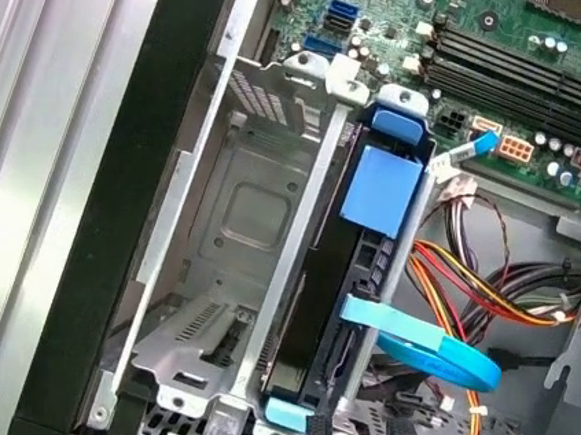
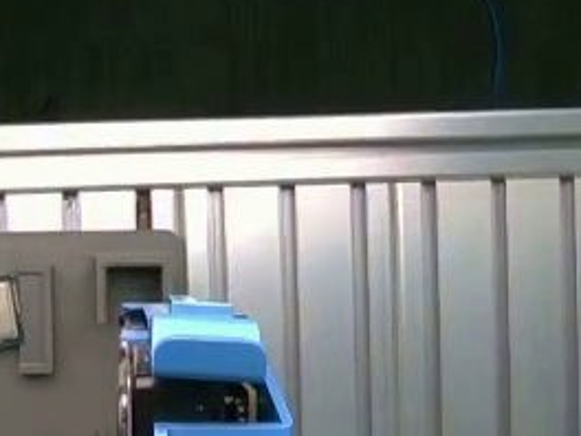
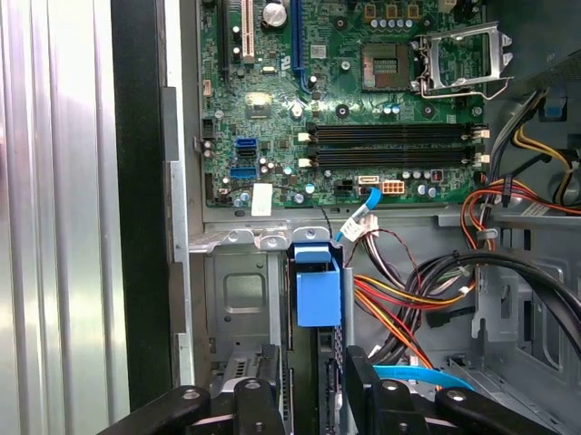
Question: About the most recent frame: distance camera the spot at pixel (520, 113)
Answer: I'd estimate 29.9 centimetres.

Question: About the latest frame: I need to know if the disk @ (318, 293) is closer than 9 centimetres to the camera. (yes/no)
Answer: no

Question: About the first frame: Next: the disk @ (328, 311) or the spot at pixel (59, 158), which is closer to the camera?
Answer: The closer one is the disk @ (328, 311).

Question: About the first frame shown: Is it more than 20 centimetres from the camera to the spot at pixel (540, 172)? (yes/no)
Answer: yes

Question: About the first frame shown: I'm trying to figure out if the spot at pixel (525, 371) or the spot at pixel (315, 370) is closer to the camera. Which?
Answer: The spot at pixel (315, 370), it seems.

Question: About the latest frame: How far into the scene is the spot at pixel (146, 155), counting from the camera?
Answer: Around 14.9 centimetres.

